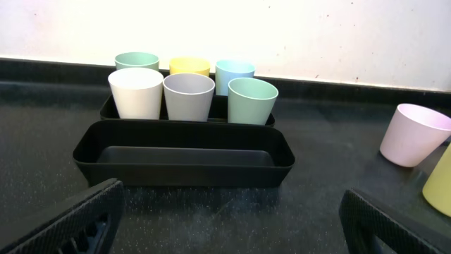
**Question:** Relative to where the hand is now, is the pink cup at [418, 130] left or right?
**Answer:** right

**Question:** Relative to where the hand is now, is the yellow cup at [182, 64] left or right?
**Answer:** left

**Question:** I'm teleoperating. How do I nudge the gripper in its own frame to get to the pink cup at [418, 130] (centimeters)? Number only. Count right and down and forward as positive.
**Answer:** [27.1, 7.6, 23.7]

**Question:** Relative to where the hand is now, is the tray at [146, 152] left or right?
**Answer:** left

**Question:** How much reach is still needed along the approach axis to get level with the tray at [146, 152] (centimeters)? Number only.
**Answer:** 19.8

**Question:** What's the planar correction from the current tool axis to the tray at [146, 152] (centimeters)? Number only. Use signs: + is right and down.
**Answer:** [-11.9, 10.4]

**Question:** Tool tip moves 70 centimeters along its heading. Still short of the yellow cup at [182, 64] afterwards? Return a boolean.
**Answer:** False

